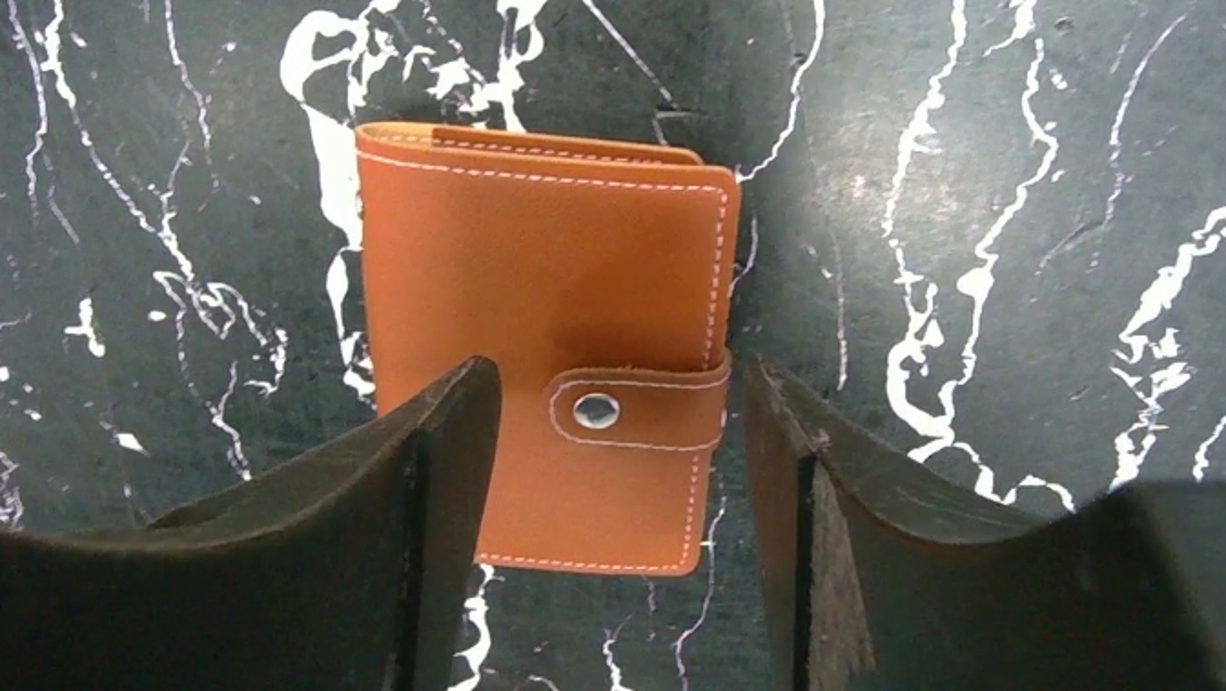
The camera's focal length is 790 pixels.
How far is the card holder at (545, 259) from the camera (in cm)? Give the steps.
True size ≈ 7.8 cm
Edges: (370, 341), (728, 360)
Apparent size = sqrt((728 - 370)^2 + (360 - 341)^2) = 359 px
Distance from the camera = focal length * true size / apparent size = 790 * 7.8 / 359 = 17.2 cm
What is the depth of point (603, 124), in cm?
16.6
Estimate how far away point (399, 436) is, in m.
0.100
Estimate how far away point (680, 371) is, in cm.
16.7
